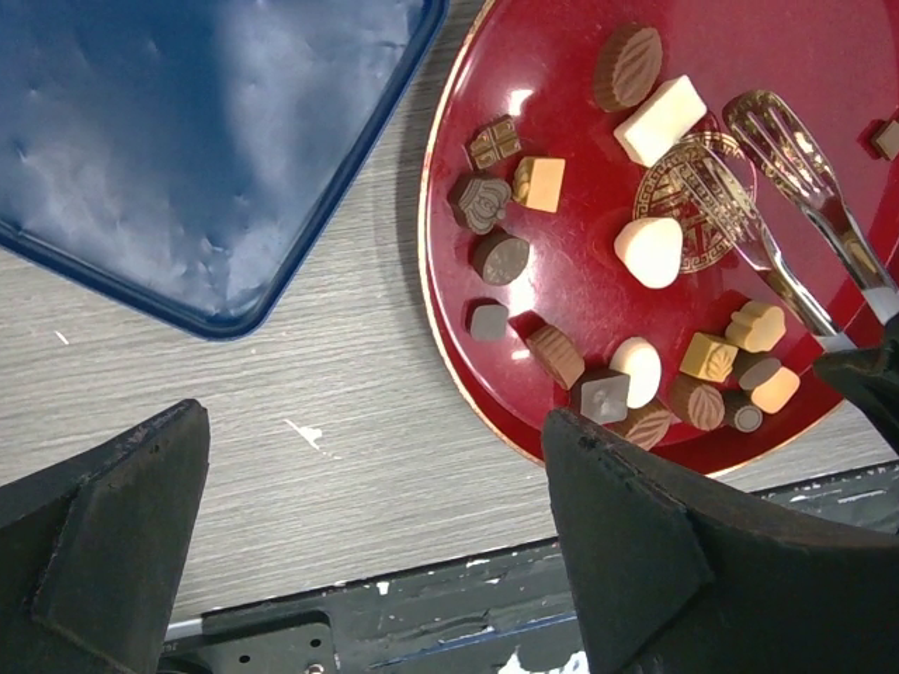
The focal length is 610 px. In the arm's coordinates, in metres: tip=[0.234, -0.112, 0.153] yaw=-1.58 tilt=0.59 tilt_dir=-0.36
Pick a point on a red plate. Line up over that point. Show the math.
Red plate: at (857, 59)
Going straight down, the gripper lands at: (308, 284)
Error right in the picture ≈ 0.272 m
Error up in the picture ≈ 0.102 m
Picture right, in the arm's axes = (cos(yaw), sin(yaw)) = (cos(-1.58), sin(-1.58)) = (-0.009, -1.000)
Picture up, in the arm's axes = (-sin(yaw), cos(yaw)) = (1.000, -0.009)
Move = error right × picture right + error up × picture up = 0.272 × (-0.009, -1.000) + 0.102 × (1.000, -0.009) = (0.100, -0.273) m
Target = tip + move = (0.234, -0.112) + (0.100, -0.273) = (0.334, -0.385) m
Distance to move = √(0.100² + (-0.273)²) = 0.291 m
Lined up already (within 0.02 m)? 0.291 ≥ 0.02, so no
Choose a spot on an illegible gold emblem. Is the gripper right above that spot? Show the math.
Illegible gold emblem: at (662, 200)
Going straight down, the gripper lands at: (308, 284)
Error right in the picture ≈ 0.175 m
Error up in the picture ≈ 0.036 m
Picture right, in the arm's axes = (cos(yaw), sin(yaw)) = (cos(-1.58), sin(-1.58)) = (-0.009, -1.000)
Picture up, in the arm's axes = (-sin(yaw), cos(yaw)) = (1.000, -0.009)
Move = error right × picture right + error up × picture up = 0.175 × (-0.009, -1.000) + 0.036 × (1.000, -0.009) = (0.034, -0.175) m
Target = tip + move = (0.234, -0.112) + (0.034, -0.175) = (0.268, -0.287) m
Distance to move = √(0.034² + (-0.175)²) = 0.178 m
Lined up (within 0.02 m)? 0.178 ≥ 0.02, so no
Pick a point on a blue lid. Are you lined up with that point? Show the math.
Blue lid: at (136, 136)
Going straight down, the gripper lands at: (308, 284)
Error right in the picture ≈ -0.067 m
Error up in the picture ≈ 0.065 m
Picture right, in the arm's axes = (cos(yaw), sin(yaw)) = (cos(-1.58), sin(-1.58)) = (-0.009, -1.000)
Picture up, in the arm's axes = (-sin(yaw), cos(yaw)) = (1.000, -0.009)
Move = error right × picture right + error up × picture up = -0.067 × (-0.009, -1.000) + 0.065 × (1.000, -0.009) = (0.066, 0.066) m
Target = tip + move = (0.234, -0.112) + (0.066, 0.066) = (0.300, -0.046) m
Distance to move = √(0.066² + 0.066²) = 0.093 m
Lined up (within 0.02 m)? 0.093 ≥ 0.02, so no
